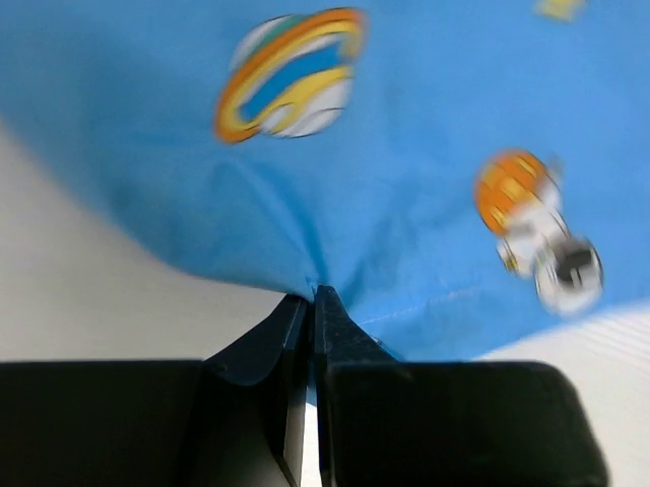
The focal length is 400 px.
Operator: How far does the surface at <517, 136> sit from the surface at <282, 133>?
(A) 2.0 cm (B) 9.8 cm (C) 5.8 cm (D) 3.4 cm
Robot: B
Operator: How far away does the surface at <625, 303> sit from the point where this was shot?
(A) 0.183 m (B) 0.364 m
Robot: A
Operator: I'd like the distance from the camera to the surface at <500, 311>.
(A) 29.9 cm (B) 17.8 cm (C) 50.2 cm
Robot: B
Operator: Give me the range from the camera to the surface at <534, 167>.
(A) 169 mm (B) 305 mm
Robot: A
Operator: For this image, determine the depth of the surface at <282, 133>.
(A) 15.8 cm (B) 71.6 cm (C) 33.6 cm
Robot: A
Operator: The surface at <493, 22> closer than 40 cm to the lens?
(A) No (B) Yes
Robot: B
